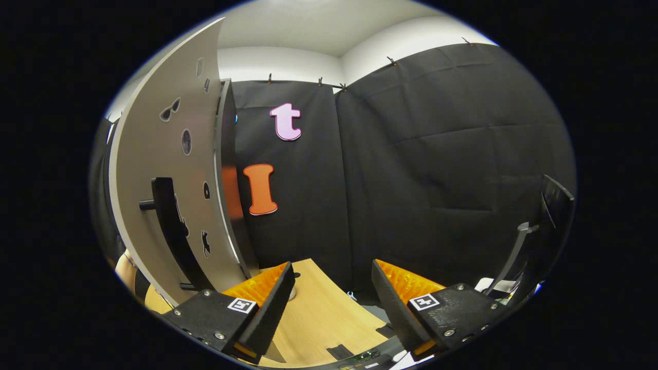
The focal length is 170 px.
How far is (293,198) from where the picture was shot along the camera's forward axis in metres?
0.986

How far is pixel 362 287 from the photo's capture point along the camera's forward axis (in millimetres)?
1045

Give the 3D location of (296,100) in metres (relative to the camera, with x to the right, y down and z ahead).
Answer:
(-0.235, -0.697, 0.987)

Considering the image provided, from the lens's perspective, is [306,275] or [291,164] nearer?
[306,275]

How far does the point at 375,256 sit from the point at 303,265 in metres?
0.454

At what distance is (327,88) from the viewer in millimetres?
1088

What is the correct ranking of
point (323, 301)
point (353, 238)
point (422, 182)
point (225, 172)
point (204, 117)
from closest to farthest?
point (204, 117)
point (225, 172)
point (323, 301)
point (422, 182)
point (353, 238)

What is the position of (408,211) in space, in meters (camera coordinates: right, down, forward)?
(0.387, 0.127, 0.735)

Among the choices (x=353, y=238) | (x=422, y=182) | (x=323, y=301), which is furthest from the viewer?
(x=353, y=238)

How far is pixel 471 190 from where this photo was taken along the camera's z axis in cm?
46.1

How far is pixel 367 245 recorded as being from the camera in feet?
3.286

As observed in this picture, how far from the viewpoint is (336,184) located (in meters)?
1.100

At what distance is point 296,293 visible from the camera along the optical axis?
59.3 cm

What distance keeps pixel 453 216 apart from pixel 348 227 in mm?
730

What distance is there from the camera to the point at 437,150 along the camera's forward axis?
0.576 meters

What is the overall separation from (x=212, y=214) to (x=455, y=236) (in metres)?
0.845

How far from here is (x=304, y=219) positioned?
1.014 m

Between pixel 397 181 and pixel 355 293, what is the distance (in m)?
1.089

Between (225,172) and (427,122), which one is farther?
(427,122)

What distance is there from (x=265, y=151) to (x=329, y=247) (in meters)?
0.834

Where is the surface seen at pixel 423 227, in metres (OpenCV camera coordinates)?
(0.436, 0.205, 0.662)

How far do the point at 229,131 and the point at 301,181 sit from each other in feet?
1.925

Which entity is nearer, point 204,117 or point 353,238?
point 204,117
